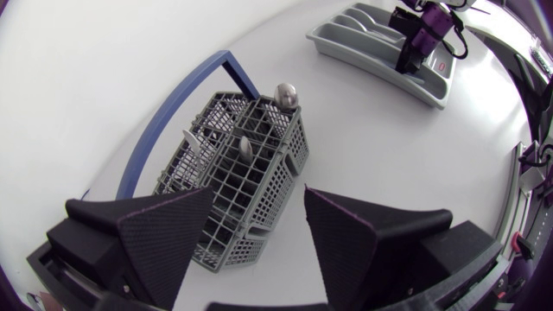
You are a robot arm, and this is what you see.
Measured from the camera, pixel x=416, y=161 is 26.2 centimetres away.
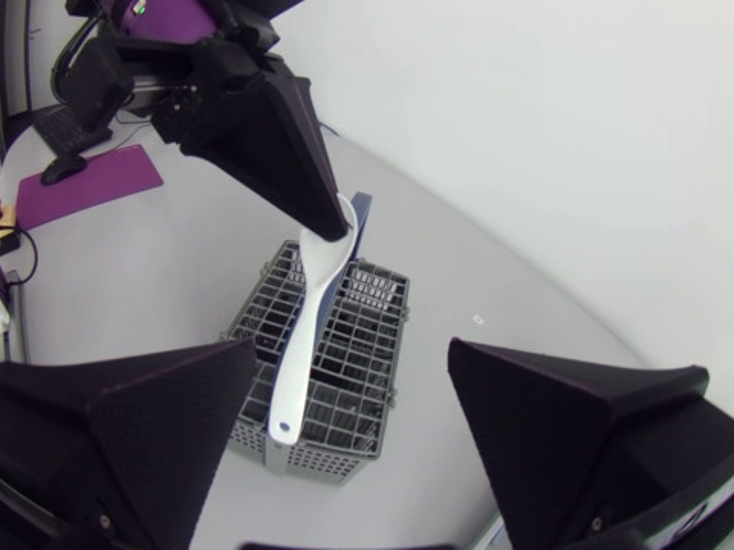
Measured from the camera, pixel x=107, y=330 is 35.4 centimetres away.
